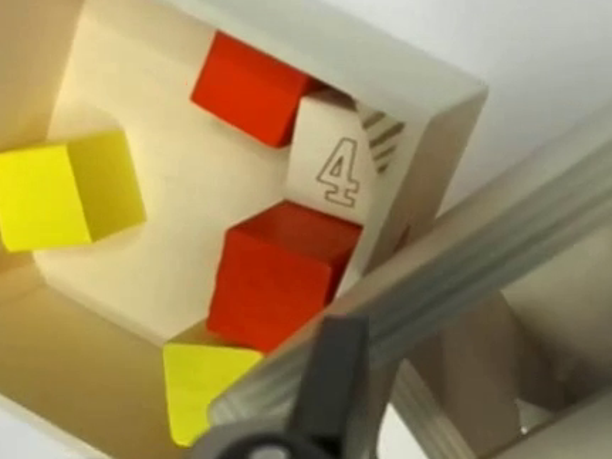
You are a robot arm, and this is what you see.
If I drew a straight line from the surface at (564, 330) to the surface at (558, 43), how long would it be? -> ~0.08 meters
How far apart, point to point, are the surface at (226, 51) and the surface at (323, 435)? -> About 0.19 meters apart.
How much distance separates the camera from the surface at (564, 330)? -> Maybe 0.29 meters.
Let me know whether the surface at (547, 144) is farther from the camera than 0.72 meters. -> Nope
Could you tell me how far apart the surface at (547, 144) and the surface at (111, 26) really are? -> They're about 0.14 meters apart.
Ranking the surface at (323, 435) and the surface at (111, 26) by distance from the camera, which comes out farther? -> The surface at (111, 26) lies farther out.
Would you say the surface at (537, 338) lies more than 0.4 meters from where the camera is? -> Nope
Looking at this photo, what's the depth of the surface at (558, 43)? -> It's 0.28 meters away.
